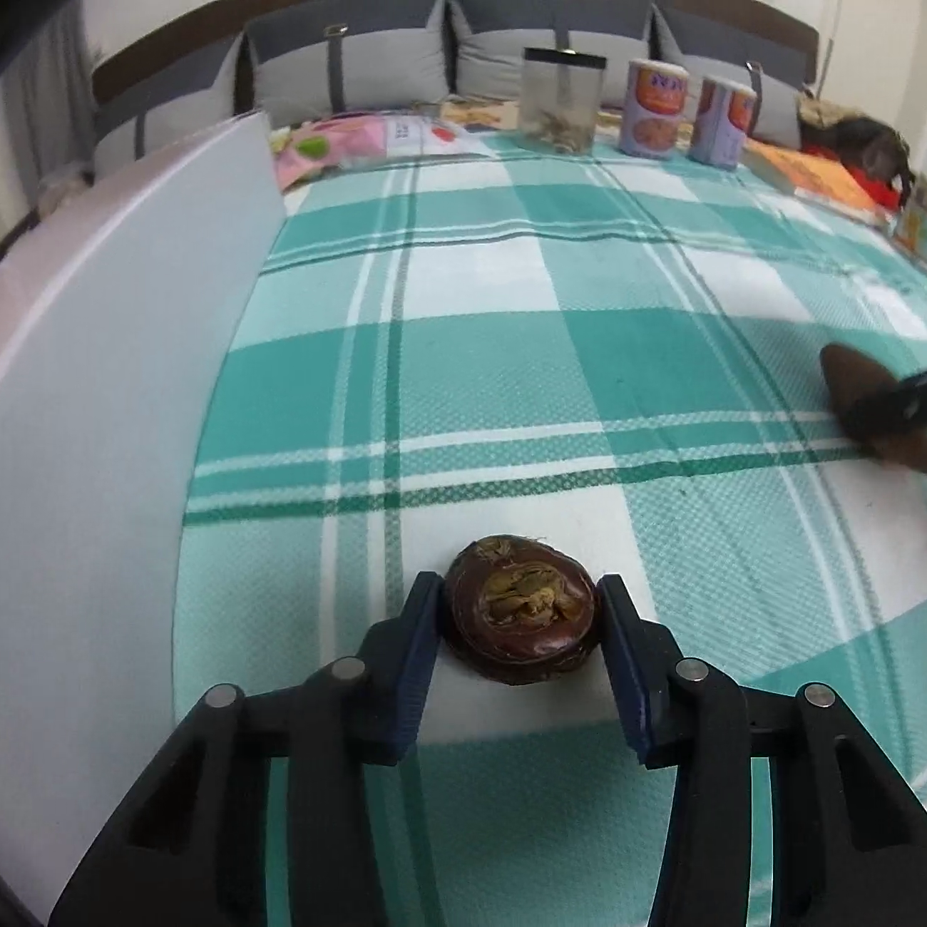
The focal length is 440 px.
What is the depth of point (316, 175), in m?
0.316
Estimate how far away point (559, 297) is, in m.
0.211
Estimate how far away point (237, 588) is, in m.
0.125
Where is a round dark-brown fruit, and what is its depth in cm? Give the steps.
Pixel: (520, 622)
Edge pixels: (448, 604), (594, 616)
Span in pixels = √((594 - 448)² + (616 - 604)²) = 146 px
True span ≈ 3.7 cm
Distance from the camera = focal length × true span / span in pixels = 440 × 3.7 / 146 = 11.2 cm
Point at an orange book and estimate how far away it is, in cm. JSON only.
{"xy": [801, 175], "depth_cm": 38.1}
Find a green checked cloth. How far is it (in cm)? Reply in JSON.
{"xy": [567, 352], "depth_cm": 18.9}
